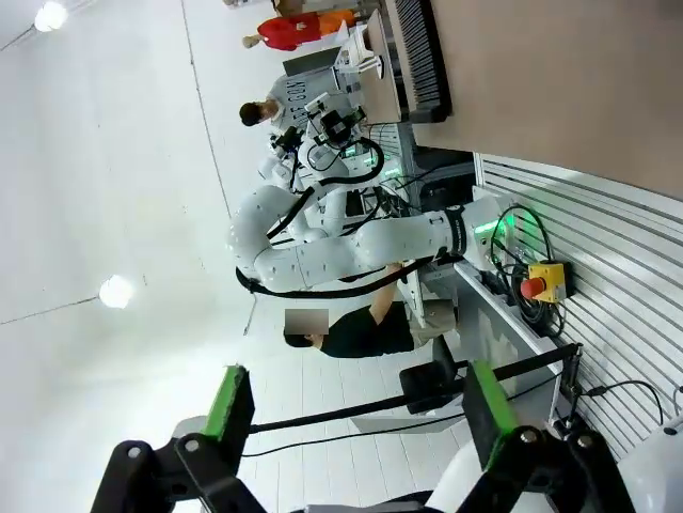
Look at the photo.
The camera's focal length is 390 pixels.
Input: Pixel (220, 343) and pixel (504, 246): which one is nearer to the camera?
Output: Pixel (504, 246) is closest.
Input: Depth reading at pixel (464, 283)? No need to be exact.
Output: I'd say 1.2 m.
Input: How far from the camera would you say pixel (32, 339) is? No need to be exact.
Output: The depth is 4.0 m.
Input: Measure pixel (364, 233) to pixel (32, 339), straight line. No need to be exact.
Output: About 5.5 m apart.
